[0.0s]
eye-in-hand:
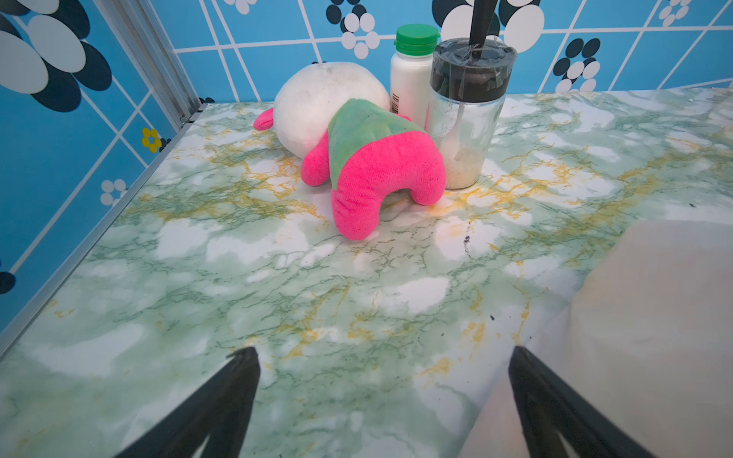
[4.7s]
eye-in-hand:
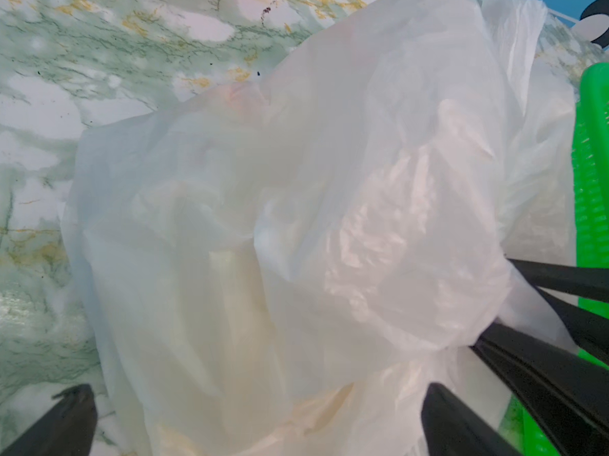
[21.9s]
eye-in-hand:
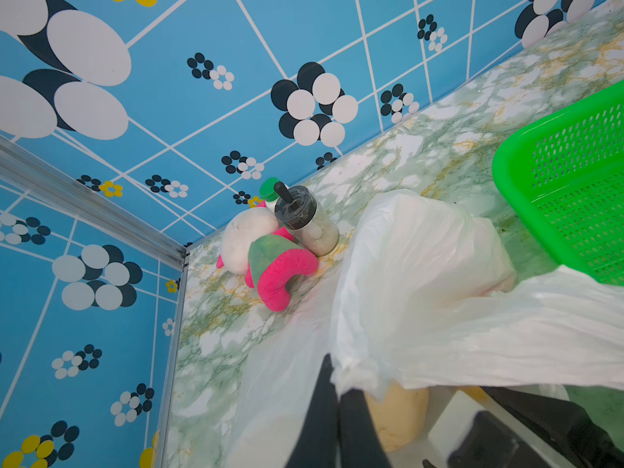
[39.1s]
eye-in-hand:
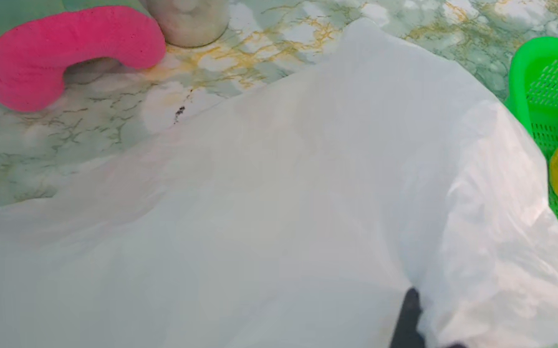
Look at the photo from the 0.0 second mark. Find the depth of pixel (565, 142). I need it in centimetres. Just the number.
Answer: 31.1
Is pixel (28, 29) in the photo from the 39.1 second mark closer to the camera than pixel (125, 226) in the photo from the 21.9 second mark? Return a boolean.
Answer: true
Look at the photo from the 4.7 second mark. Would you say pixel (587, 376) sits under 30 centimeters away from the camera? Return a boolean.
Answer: true
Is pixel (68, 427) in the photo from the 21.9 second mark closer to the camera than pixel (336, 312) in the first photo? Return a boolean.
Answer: false
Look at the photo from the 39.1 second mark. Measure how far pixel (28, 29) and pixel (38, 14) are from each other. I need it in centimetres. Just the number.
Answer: 1.1
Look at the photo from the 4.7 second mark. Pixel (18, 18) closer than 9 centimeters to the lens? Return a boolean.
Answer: false
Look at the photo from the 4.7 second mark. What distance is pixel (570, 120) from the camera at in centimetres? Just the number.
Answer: 19.1
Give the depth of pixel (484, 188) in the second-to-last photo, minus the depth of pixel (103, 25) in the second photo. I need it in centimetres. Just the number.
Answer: 17.1
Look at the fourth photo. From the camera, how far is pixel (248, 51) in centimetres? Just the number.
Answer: 41.2
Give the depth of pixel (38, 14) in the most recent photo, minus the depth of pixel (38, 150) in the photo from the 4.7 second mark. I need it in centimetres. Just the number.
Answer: 15.1
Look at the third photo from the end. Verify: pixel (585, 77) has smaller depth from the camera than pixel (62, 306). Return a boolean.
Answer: false
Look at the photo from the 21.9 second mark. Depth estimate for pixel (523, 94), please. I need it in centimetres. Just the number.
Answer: 41.3
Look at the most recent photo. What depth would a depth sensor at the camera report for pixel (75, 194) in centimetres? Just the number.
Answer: 35.1
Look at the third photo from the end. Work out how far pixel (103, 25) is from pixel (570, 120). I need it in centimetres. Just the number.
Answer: 27.2
